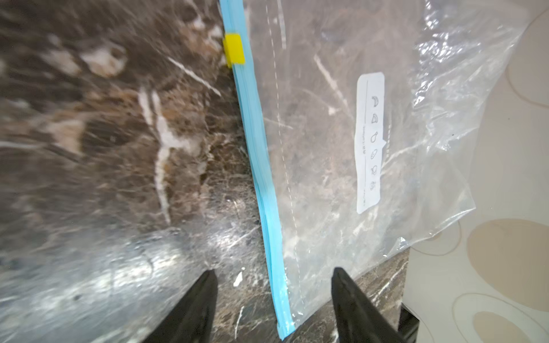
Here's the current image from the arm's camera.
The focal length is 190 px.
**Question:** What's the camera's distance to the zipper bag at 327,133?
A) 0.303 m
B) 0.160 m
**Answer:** B

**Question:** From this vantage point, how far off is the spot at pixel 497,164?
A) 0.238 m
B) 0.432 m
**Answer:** A

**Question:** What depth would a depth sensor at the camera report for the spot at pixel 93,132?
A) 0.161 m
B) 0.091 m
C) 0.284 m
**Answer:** B

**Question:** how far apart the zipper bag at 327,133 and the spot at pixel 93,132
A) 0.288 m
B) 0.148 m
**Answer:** B

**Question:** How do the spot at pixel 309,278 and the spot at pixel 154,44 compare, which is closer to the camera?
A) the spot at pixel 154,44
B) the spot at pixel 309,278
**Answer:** A

